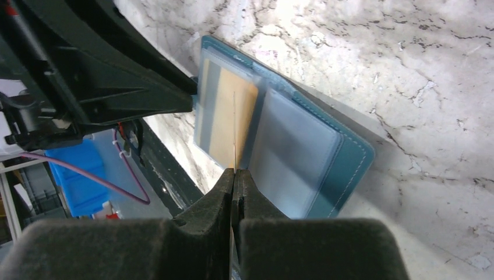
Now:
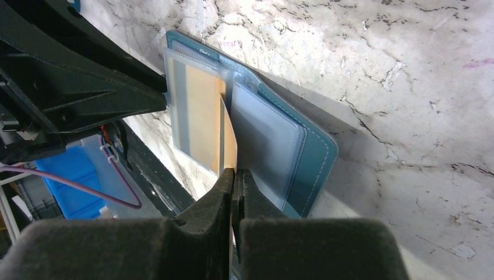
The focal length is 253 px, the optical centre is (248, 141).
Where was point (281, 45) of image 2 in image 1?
[316, 57]
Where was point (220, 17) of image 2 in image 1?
[258, 27]
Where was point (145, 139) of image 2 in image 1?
[163, 137]
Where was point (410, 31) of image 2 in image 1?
[444, 54]
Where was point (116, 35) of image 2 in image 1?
[147, 35]
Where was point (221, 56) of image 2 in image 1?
[254, 63]
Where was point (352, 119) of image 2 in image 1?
[379, 131]
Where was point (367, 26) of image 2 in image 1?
[403, 47]
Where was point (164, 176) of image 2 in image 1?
[177, 174]
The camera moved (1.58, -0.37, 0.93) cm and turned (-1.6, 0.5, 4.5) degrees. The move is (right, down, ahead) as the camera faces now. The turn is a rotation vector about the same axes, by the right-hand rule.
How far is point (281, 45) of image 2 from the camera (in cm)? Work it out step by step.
Match in image 1: (316, 57)
Lens distortion: small
With the camera's turn undone = (316, 57) rotated by (1.6, -0.5, -4.5) degrees = (307, 44)
Disparity in x = 307 − 281 = 26 px
Pixels from centre = 307 − 248 = 59 px
Depth = (focal length × move right − pixels from centre × move ahead) / disparity = (253 × 1.58 − 59 × 0.93) / 26 = (399.74 − 54.87) / 26 = 344.87 / 26 = 13.3 cm
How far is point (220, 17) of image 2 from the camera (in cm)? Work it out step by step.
Match in image 1: (258, 27)
Lens distortion: small
With the camera's turn undone = (258, 27) rotated by (1.6, -0.5, -4.5) degrees = (247, 18)
Disparity in x = 247 − 220 = 27 px
Pixels from centre = 247 − 248 = -1 px
Depth = (focal length × move right − pixels from centre × move ahead) / disparity = (253 × 1.58 − (-1) × 0.93) / 27 = (399.74 − (-0.93)) / 27 = 400.67 / 27 = 14.8 cm
